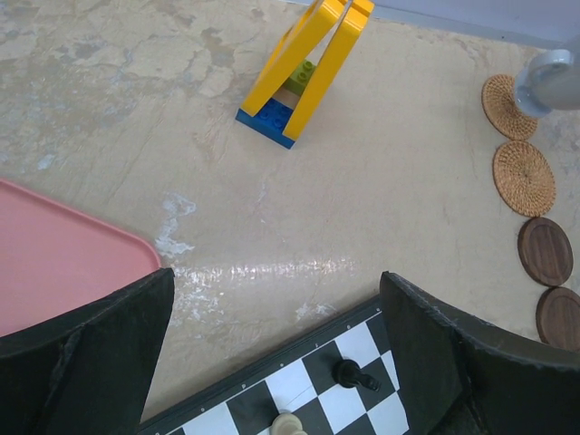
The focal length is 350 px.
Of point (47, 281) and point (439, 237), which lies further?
point (439, 237)

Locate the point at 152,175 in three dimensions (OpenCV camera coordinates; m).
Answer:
(-0.131, -0.041, 0.322)

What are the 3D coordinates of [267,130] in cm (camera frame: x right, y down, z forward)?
(-2.8, -9.1, 35.4)

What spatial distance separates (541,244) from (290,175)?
0.343 m

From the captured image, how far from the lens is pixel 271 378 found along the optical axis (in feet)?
0.973

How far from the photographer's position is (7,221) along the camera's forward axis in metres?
0.275

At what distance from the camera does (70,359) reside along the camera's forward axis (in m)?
0.078

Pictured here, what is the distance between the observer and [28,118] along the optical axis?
0.982 ft

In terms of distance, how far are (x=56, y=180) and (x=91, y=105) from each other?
7.6cm

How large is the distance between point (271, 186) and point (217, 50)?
157 millimetres

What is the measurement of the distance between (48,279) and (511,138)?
55.6cm

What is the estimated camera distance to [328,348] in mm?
317

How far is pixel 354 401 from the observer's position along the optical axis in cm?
31.4

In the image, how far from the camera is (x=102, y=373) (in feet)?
0.302

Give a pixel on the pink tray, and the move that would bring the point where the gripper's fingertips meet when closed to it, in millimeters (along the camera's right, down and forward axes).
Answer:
(54, 253), offset (-185, 2, 132)

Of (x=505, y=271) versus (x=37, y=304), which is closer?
(x=37, y=304)

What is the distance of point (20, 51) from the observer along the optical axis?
0.309m

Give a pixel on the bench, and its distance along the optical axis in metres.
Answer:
[272, 209], 0.351 metres

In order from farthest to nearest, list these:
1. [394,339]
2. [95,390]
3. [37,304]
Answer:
1. [37,304]
2. [394,339]
3. [95,390]
